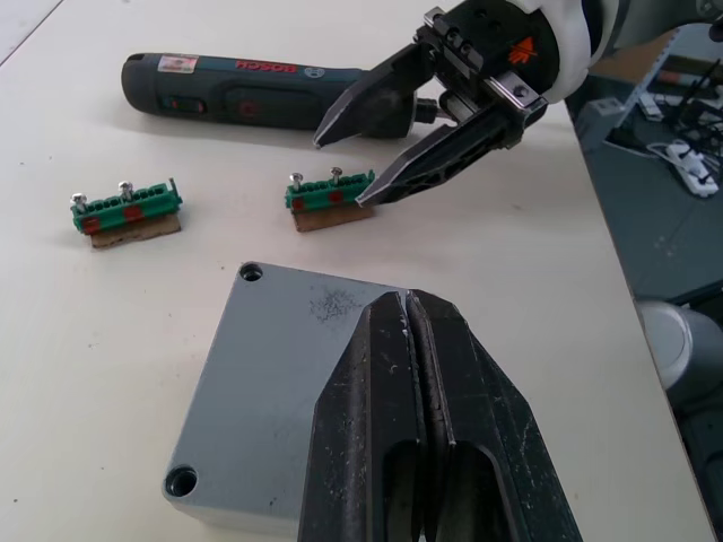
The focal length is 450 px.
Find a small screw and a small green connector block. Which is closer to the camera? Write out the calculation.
Small screw: at (79, 200), depth ≈ 20.0 cm
Small green connector block: at (322, 194), depth ≈ 23.0 cm
Compare the depths: 20.0 < 23.0
Closer: small screw
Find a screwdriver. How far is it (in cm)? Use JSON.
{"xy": [237, 90], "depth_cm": 24.9}
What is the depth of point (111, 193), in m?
0.234
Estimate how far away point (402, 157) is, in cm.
19.7
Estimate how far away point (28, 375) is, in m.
0.176
